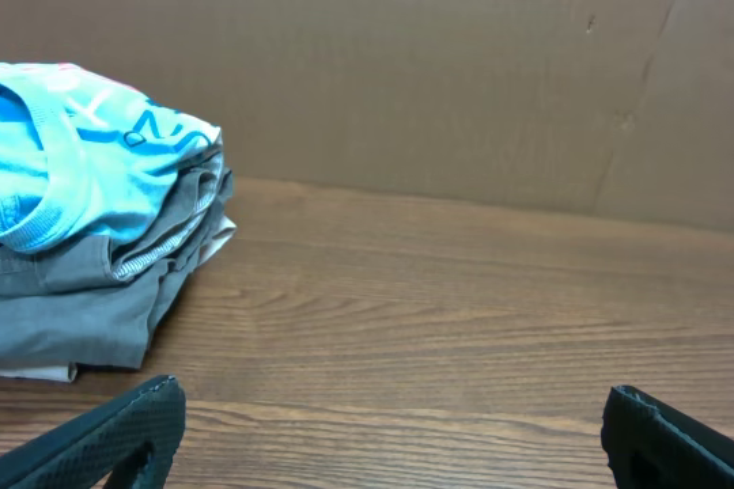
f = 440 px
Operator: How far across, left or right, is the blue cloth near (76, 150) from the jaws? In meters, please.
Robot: 0.21 m to the left
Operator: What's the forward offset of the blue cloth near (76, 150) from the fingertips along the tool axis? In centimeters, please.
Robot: roughly 21 cm
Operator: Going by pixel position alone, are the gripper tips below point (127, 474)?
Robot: no
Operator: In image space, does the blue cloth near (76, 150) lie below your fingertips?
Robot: no
